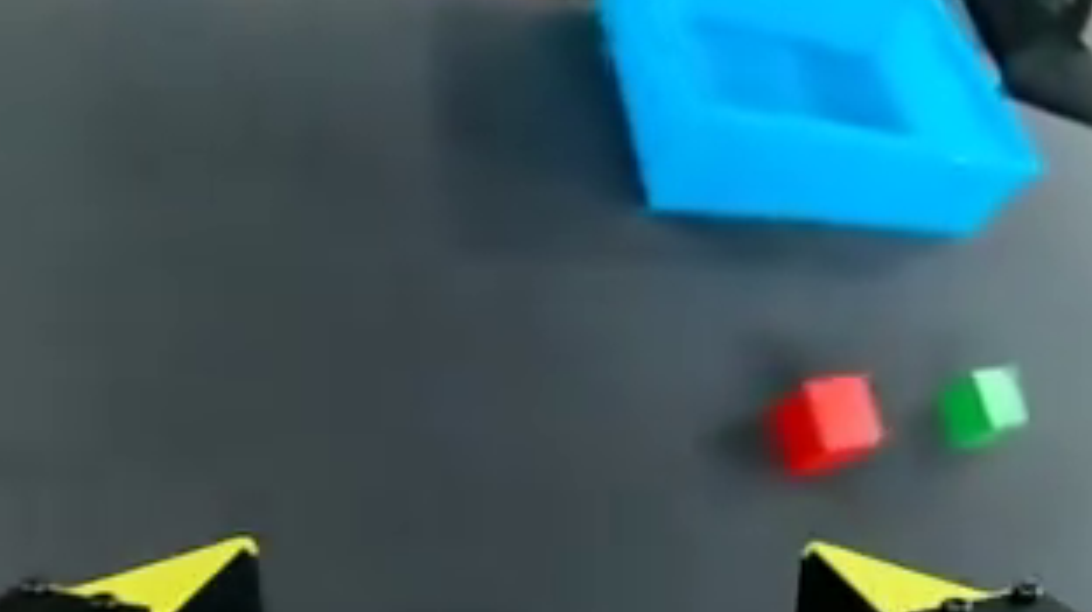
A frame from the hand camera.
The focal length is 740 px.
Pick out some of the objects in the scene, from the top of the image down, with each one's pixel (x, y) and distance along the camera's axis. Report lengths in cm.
1. green cube: [978, 410]; 29.8 cm
2. red cube: [827, 424]; 26.9 cm

